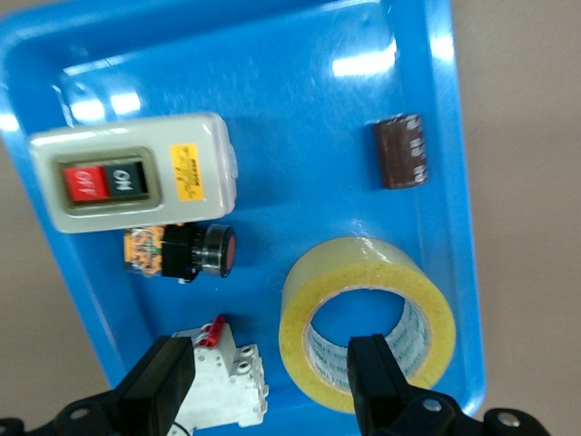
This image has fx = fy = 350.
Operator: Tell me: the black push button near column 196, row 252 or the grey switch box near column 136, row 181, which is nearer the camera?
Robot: grey switch box
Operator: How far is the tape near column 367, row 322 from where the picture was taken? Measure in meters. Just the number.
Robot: 0.273
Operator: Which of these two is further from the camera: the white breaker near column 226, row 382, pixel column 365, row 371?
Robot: white breaker near column 226, row 382
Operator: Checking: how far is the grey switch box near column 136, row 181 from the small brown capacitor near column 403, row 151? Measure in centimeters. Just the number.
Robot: 15.3
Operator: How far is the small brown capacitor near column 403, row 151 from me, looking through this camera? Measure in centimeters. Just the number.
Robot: 21.2
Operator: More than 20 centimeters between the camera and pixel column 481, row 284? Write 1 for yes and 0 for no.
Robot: 1
